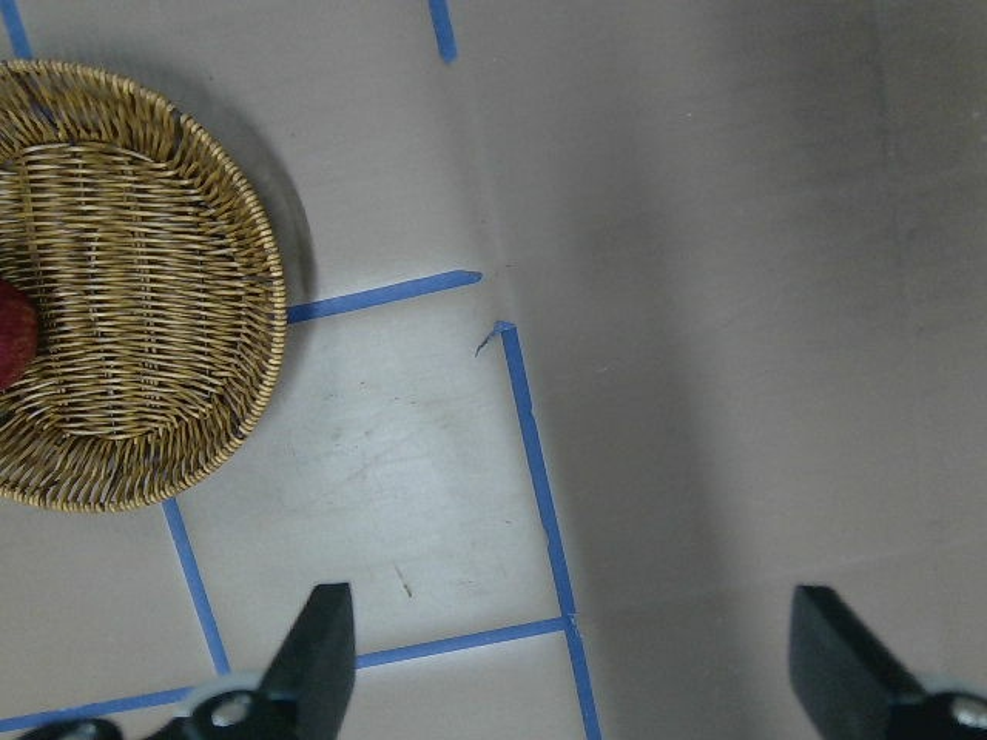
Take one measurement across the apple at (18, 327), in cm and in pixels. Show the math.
True size ≈ 4.9 cm
Opposite edges: (18, 290), (18, 380)
Size in the image = 380 - 290 = 90 px
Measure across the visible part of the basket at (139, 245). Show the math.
True size ≈ 22.5 cm
Opposite edges: (142, 88), (142, 504)
Size in the image = 504 - 88 = 416 px
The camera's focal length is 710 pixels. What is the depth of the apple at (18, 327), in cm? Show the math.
Depth = focal length * true size / size in the image = 710 * 4.9 / 90 = 38.7 cm
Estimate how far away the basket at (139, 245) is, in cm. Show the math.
Depth = focal length * true size / size in the image = 710 * 22.5 / 416 = 38.4 cm
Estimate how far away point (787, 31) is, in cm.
39.4
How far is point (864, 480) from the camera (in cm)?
44.5
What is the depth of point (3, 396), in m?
0.419
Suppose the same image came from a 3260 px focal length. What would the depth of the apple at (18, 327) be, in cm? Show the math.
Depth = focal length * true size / size in the image = 3260 * 4.9 / 90 = 177.5 cm
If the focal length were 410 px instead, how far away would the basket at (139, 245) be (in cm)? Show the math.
Depth = focal length * true size / size in the image = 410 * 22.5 / 416 = 22.2 cm
